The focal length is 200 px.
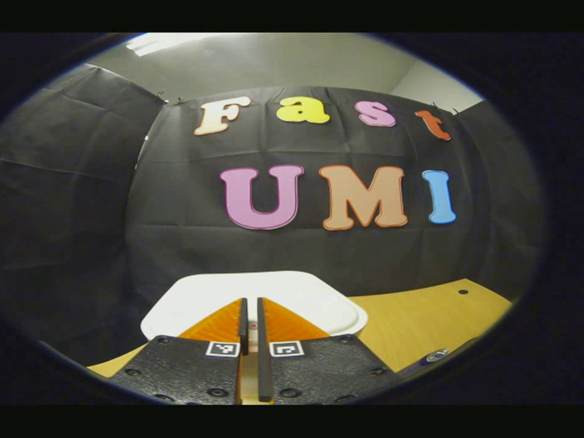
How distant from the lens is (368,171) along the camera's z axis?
0.678 meters

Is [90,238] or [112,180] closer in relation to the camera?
[90,238]

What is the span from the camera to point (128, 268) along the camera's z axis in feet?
1.958

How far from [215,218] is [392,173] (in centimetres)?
72.9

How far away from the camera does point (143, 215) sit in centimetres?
64.7

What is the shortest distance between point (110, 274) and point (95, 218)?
275 mm

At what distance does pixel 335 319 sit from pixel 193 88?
237.4cm

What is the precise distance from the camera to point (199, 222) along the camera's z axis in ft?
2.258

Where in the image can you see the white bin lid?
[291,292]

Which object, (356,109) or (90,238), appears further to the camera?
(356,109)

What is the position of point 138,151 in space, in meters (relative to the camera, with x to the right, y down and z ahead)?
(-0.710, -0.380, 0.642)

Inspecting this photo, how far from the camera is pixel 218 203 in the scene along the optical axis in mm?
702

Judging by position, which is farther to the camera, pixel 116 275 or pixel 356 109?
pixel 356 109

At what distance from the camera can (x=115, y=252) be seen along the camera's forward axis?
0.535 m

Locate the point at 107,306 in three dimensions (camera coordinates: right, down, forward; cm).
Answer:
(-71.5, 41.6, 41.8)

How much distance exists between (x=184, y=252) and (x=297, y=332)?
28.71 inches

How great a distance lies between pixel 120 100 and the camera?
43.4cm

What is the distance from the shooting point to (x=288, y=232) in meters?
0.706
